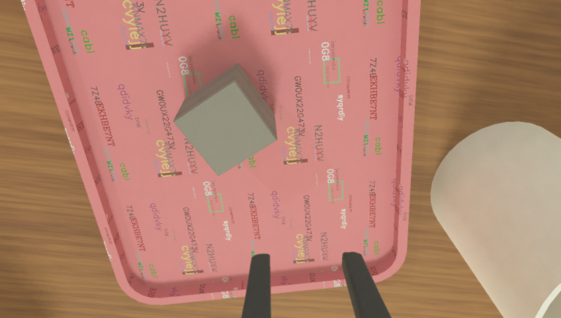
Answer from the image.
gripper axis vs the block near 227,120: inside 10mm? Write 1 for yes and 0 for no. 0
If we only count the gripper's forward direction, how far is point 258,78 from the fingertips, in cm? About 14.2cm, forward only.
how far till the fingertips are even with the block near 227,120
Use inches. It's 4.1in.
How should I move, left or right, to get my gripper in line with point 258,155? Left, as far as I can tell.
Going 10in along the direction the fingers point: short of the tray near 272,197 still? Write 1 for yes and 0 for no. 0
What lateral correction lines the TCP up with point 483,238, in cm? 10.0cm to the right or so.
